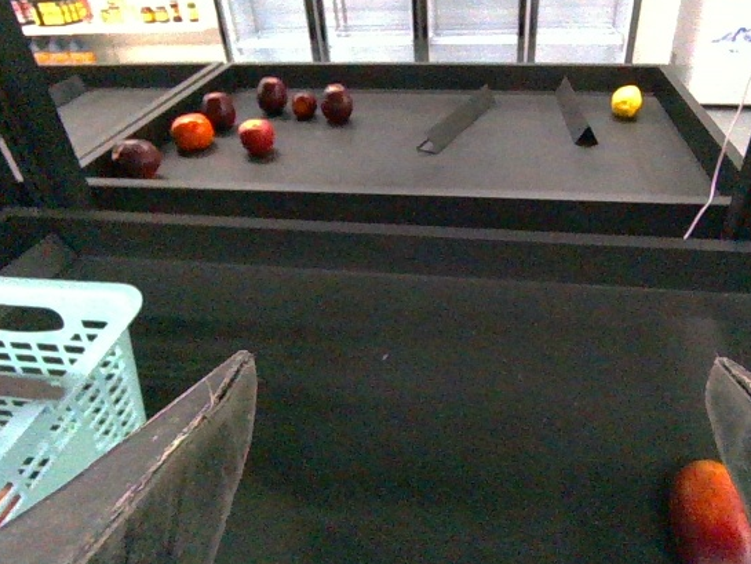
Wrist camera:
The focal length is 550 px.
Prompt: In the image from the wrist camera, what shift lines the gripper up on the basket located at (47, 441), in cm? Answer in a sentence.
Response: I'd say 29.5 cm left and 25.2 cm down.

Prompt: What is the forward (approach-axis) distance from the jaw tips to the basket, in cm? Tell me briefly.
Response: Still 20.0 cm.

